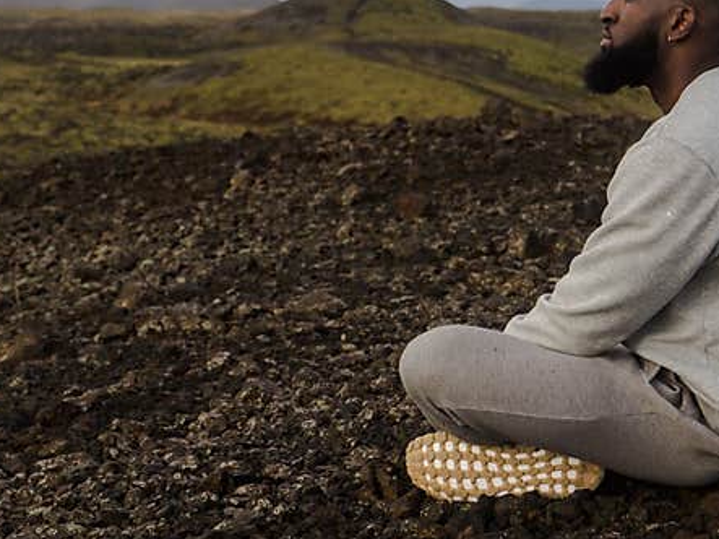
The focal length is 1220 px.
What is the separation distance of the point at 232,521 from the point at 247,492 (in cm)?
28

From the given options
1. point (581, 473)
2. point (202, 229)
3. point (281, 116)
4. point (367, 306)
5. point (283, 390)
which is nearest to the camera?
point (581, 473)

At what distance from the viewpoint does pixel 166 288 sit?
8637 mm

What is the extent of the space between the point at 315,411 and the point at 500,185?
4501 mm

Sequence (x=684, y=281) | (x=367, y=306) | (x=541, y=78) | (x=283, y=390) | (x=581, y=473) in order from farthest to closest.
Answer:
(x=541, y=78) → (x=367, y=306) → (x=283, y=390) → (x=581, y=473) → (x=684, y=281)

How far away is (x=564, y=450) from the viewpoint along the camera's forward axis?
4145 mm

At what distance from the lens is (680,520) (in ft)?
13.6

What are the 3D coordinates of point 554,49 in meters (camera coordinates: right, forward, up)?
(5.99, 37.14, 6.76)

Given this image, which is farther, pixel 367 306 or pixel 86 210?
pixel 86 210

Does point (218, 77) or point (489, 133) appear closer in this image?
point (489, 133)

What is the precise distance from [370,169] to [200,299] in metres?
3.05

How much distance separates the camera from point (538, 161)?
10714 mm

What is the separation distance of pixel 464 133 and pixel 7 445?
6.38m

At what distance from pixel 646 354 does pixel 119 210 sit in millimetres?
8076

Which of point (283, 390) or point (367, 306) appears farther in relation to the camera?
point (367, 306)

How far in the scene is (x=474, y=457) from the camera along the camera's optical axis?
14.4 feet

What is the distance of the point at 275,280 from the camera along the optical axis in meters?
8.44

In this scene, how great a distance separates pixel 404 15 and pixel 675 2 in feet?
138

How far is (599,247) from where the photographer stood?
362cm

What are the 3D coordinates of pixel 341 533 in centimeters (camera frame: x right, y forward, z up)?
(-6, 460, -97)

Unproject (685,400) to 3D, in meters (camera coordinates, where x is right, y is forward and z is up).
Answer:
(1.04, 3.92, -0.42)

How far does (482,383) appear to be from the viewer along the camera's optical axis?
157 inches

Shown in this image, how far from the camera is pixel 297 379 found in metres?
6.50
